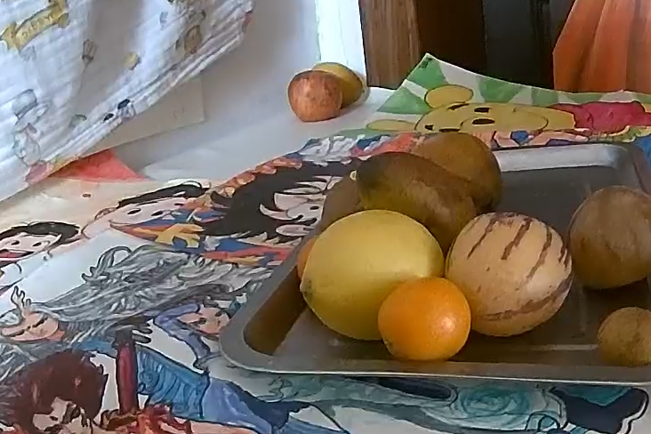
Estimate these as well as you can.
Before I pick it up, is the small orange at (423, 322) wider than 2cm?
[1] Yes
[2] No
1
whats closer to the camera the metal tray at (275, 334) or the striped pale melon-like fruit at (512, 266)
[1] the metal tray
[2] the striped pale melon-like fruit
2
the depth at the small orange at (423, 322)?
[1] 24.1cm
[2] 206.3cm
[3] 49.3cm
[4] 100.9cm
1
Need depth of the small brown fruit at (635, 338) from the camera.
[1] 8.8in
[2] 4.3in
1
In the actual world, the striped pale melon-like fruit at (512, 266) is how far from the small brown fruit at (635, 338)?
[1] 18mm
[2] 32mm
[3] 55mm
3
